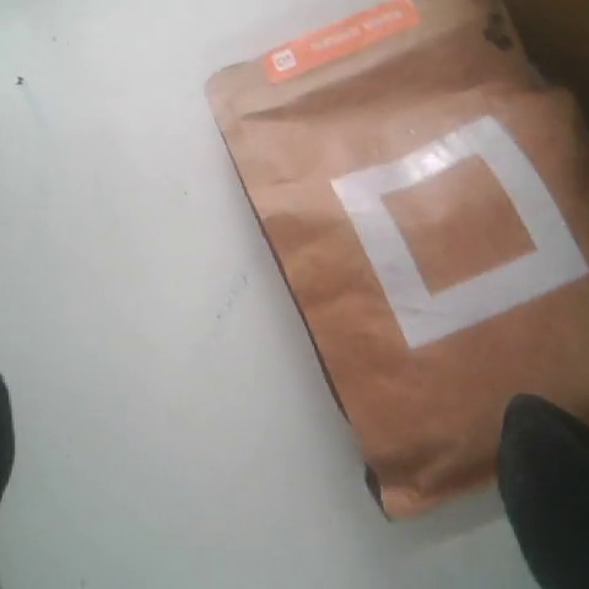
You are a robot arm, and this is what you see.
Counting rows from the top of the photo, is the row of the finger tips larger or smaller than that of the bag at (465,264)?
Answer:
larger
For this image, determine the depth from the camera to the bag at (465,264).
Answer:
20.6 centimeters
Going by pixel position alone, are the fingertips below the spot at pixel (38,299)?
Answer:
yes
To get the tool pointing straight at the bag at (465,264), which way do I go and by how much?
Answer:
right by 7.0 centimeters, up by 0.1 centimeters
